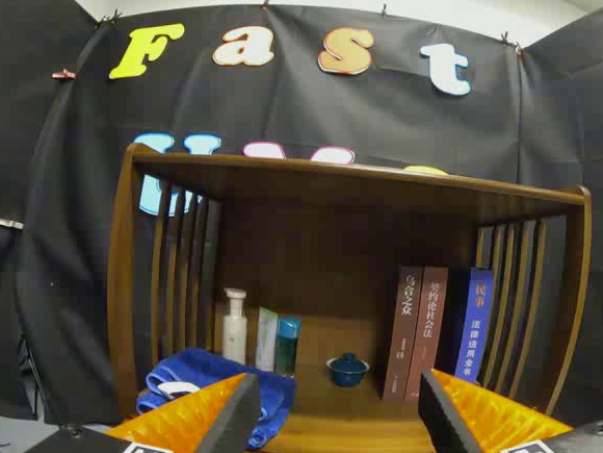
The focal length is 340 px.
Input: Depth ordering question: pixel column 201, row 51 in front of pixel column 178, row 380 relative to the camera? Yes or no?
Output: No.
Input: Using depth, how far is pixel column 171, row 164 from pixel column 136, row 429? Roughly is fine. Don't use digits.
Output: Thirty-four centimetres.
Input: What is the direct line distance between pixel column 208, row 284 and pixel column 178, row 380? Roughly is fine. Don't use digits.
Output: Thirty centimetres.
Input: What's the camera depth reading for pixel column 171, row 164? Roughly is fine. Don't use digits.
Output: Thirty-seven centimetres.
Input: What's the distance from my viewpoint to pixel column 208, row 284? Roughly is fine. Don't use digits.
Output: Sixty-seven centimetres.
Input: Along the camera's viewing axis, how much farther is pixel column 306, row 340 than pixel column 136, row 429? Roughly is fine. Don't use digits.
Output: Fifty-seven centimetres.
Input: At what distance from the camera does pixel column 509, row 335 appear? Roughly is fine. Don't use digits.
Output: Forty-three centimetres.
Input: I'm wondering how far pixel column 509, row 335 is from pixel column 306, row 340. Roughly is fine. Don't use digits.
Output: Thirty-nine centimetres.
